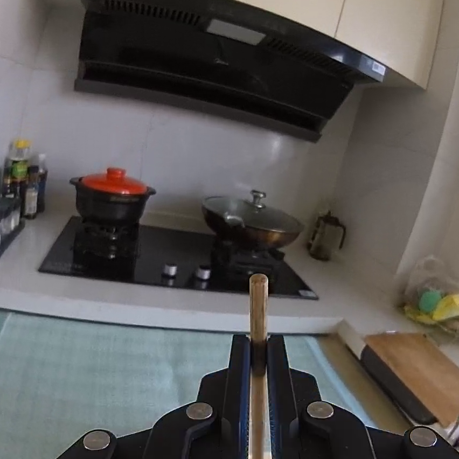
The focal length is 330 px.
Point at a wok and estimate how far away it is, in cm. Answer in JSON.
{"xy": [252, 225], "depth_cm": 87.9}
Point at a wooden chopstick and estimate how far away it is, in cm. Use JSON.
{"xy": [258, 284], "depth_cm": 13.9}
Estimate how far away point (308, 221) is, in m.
1.384
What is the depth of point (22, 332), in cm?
53.5
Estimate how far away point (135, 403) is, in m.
0.496
